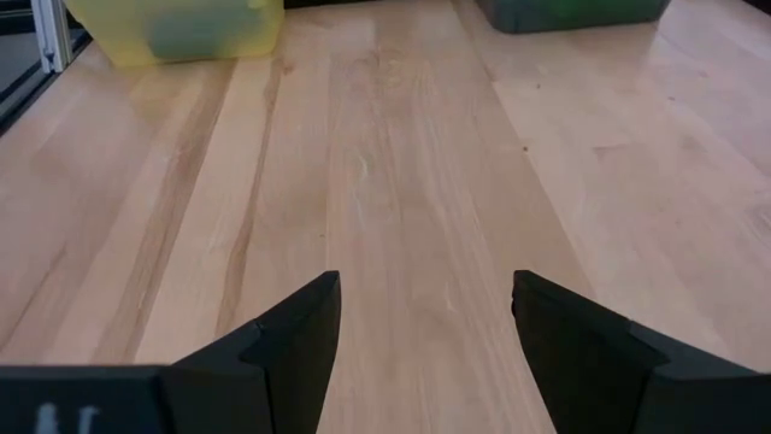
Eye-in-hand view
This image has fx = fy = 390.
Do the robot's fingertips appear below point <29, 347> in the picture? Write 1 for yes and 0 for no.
0
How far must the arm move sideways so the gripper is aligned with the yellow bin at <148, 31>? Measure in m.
Left 0.234 m
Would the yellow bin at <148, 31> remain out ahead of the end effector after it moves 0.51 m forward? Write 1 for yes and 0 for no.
0
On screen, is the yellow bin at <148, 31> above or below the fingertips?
Above
